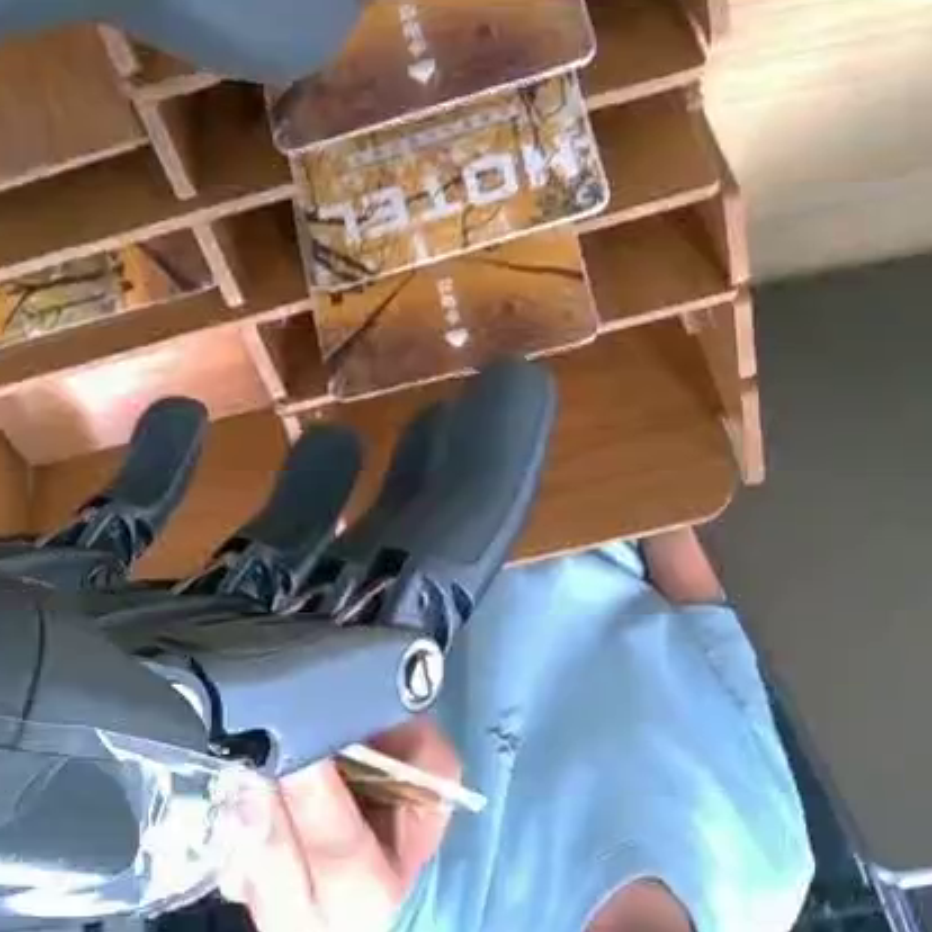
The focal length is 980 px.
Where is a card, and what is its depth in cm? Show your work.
Pixel: (482, 174)
Edge pixels: (301, 226), (592, 139)
Apparent size = √((592 - 301)² + (226 - 139)²) = 304 px
Physical size ≈ 5.6 cm
Depth = focal length × physical size / apparent size = 980 × 5.6 / 304 = 18.1 cm
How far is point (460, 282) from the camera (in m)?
0.198
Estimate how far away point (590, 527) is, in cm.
24.5
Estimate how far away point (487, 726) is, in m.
0.751
